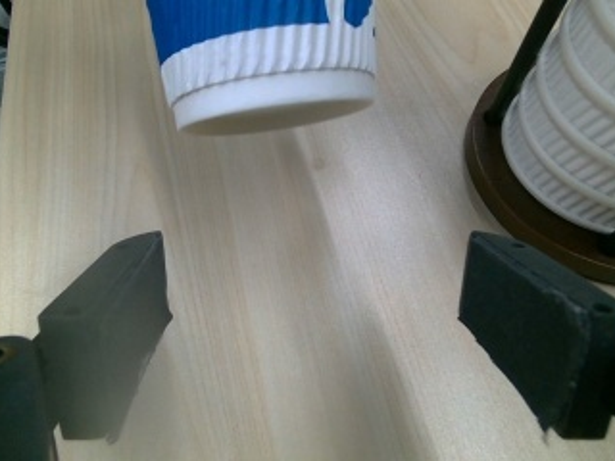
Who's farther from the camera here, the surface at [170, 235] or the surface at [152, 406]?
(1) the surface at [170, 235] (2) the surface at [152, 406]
(1)
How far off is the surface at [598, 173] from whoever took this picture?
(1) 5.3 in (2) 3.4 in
(1)
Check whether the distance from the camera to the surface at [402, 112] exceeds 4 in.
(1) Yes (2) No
(1)
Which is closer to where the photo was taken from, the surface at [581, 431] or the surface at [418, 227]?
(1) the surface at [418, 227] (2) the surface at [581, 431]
(2)
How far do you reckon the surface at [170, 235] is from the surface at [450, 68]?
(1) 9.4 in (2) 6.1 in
(2)
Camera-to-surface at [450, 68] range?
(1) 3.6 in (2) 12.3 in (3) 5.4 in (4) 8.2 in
(4)
